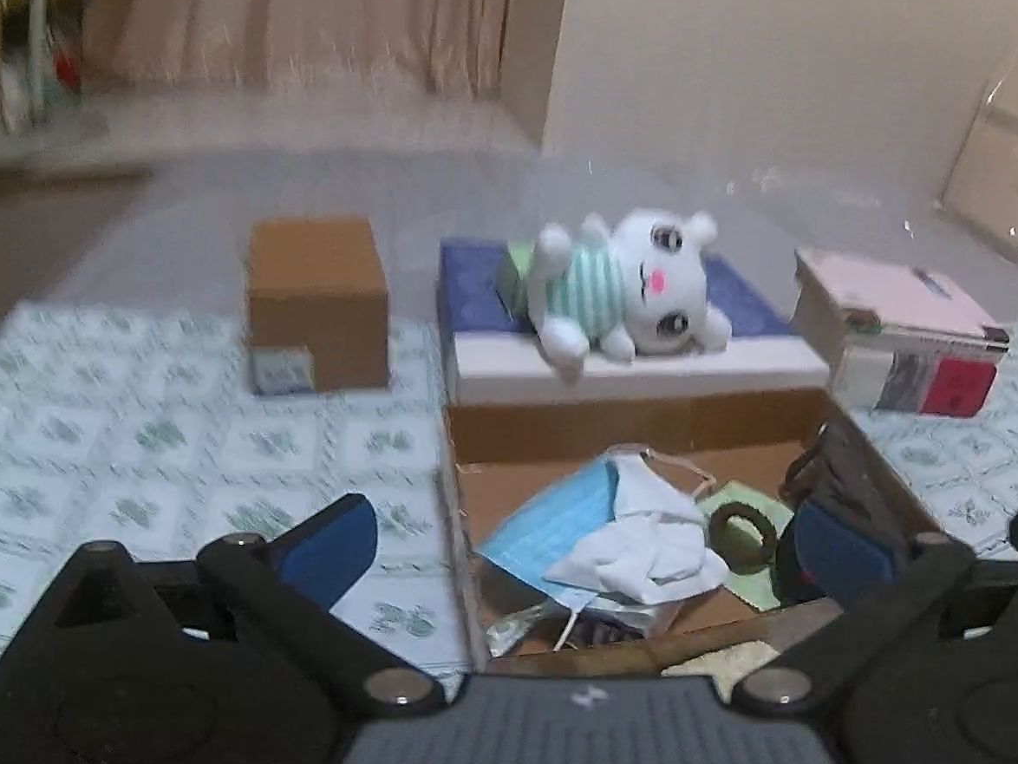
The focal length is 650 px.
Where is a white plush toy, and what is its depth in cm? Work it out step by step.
Pixel: (629, 290)
Opposite edges: (526, 301), (705, 275)
Size in pixels = √((705 − 526)² + (301 − 275)²) = 181 px
True size ≈ 15.5 cm
Depth = focal length × true size ÷ size in pixels = 650 × 15.5 ÷ 181 = 55.7 cm
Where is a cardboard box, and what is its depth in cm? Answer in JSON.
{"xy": [508, 453], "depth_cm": 49.2}
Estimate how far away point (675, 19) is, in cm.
125.9
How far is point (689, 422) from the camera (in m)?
0.531
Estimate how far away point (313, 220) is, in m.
0.605
